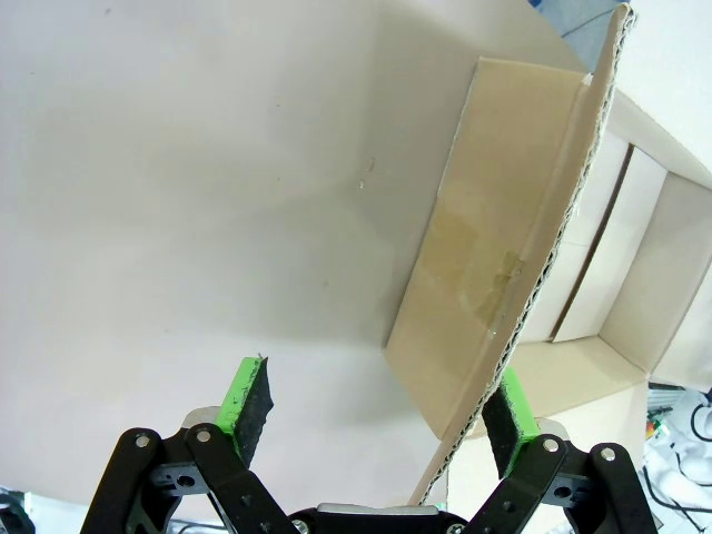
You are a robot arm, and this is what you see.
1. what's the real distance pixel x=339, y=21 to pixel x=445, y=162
4.9 in
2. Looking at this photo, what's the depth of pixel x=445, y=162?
11.1 in
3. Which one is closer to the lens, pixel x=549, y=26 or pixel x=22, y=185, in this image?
Pixel x=22, y=185
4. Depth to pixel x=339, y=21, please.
8.3 in
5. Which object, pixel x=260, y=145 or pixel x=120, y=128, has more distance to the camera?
Pixel x=260, y=145
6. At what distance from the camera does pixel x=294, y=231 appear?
10.3 in
